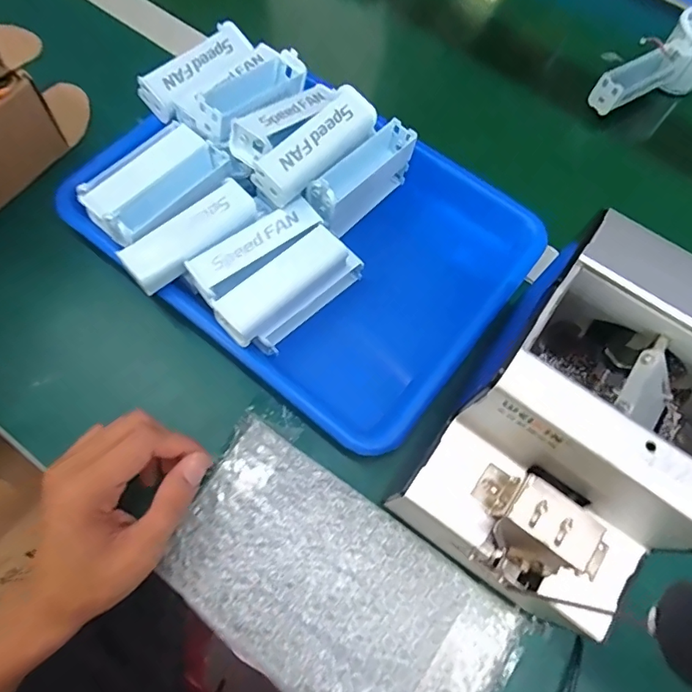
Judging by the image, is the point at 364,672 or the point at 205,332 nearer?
the point at 364,672

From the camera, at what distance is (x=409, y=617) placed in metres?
0.31

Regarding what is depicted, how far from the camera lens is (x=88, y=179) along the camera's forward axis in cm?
38.4

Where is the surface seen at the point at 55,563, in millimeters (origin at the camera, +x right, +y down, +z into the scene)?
(-166, 125, 264)

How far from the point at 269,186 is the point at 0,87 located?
213 millimetres

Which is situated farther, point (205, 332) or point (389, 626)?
point (205, 332)

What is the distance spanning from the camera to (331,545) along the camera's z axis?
0.32 meters

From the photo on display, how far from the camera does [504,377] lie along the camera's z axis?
22.0 centimetres

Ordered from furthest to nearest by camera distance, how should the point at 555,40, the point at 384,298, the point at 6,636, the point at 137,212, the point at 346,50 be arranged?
1. the point at 346,50
2. the point at 555,40
3. the point at 384,298
4. the point at 137,212
5. the point at 6,636

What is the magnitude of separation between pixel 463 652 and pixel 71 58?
720 millimetres

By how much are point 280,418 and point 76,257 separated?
22.9 centimetres

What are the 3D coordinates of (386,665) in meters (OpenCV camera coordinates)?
(0.025, 0.200, 0.293)

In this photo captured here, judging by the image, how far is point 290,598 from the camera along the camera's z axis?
30.3cm

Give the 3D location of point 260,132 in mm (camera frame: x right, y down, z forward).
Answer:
(-61, -150, 339)

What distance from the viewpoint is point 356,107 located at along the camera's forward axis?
360mm

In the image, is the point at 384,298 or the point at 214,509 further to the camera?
the point at 384,298

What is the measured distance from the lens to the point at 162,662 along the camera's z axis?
477mm

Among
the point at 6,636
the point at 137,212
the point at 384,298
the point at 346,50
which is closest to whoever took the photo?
the point at 6,636

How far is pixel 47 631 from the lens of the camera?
268mm

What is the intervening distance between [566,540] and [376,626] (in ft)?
0.46

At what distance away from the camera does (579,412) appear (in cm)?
21.8

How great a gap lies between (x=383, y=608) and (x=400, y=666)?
3.4 centimetres

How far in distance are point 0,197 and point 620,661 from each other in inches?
25.46
